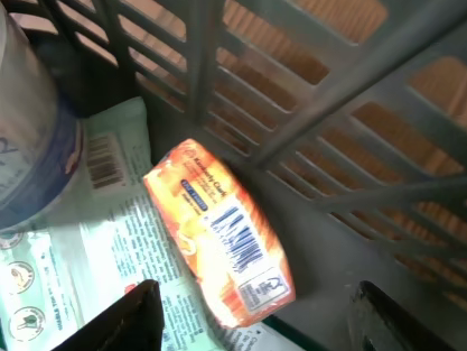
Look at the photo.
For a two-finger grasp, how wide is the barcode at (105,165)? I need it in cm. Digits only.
1.4

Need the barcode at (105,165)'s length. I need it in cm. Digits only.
2.5

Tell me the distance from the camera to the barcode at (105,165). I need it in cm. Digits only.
16.4

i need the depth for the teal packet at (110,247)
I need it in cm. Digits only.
15.7

